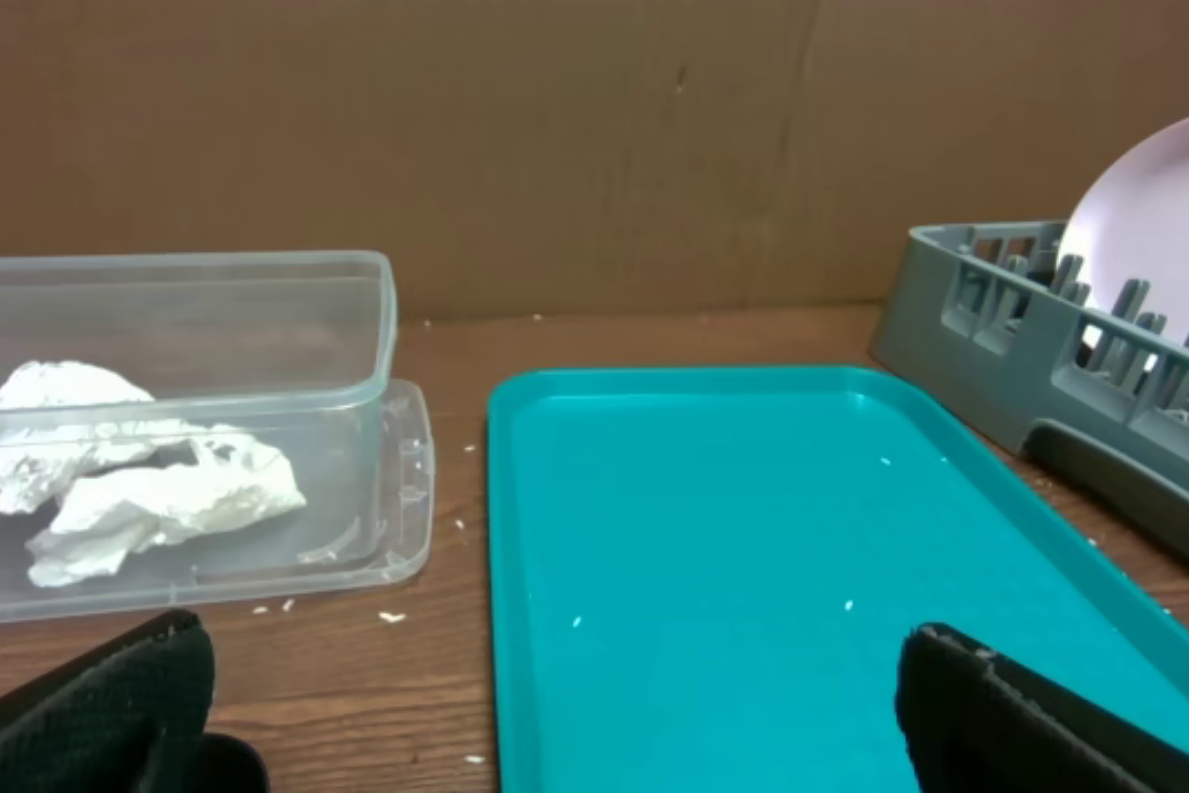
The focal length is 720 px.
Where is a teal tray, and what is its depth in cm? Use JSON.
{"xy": [756, 515], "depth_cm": 39.6}
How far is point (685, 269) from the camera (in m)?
0.64
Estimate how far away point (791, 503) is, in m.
0.41
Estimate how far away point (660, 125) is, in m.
0.57
